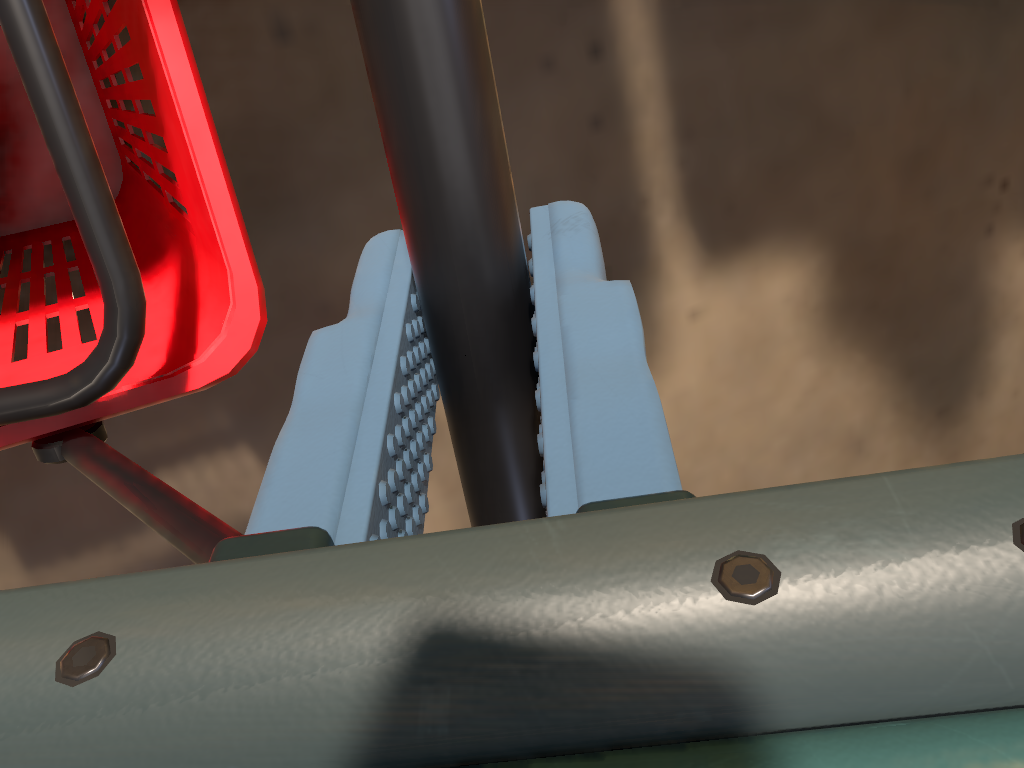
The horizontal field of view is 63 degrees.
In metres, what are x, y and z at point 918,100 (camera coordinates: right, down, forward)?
(0.568, -0.396, 1.168)

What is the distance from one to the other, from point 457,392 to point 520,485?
0.061ft

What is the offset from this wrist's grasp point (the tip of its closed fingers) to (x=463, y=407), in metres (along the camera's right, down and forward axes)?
(-0.003, 0.025, -0.019)

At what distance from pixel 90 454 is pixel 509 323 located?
343 millimetres

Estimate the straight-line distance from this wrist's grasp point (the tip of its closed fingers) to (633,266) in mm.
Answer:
940

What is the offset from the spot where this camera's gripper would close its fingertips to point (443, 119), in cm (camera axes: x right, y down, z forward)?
(-0.5, -1.5, -3.7)

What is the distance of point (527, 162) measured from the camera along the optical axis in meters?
0.973

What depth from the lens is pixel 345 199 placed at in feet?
2.970

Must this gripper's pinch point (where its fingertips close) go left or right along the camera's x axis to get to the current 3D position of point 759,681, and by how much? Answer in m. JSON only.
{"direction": "right", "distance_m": 0.021}

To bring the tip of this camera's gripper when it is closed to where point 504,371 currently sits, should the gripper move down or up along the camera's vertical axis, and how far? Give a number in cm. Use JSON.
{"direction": "down", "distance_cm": 2.0}

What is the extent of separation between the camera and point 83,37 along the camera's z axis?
0.718m

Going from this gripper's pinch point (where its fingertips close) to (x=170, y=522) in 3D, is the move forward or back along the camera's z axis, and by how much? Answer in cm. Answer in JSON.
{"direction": "forward", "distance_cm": 17.2}

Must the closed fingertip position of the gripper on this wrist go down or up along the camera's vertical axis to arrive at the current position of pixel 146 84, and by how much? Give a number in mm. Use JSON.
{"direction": "up", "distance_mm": 148}

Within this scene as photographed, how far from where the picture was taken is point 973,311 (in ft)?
4.380

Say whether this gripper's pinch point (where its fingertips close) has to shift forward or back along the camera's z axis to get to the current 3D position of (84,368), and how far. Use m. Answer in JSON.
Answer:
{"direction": "forward", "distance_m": 0.235}

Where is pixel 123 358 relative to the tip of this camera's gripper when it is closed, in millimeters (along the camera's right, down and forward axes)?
(-174, 10, 233)

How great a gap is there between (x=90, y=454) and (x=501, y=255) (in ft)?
1.138

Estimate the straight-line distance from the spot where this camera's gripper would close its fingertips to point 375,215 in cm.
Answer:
80.2

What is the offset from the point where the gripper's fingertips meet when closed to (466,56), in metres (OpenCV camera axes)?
(-0.001, -0.023, -0.038)

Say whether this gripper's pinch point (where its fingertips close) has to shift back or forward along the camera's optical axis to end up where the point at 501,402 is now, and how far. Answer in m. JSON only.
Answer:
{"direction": "back", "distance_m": 0.021}
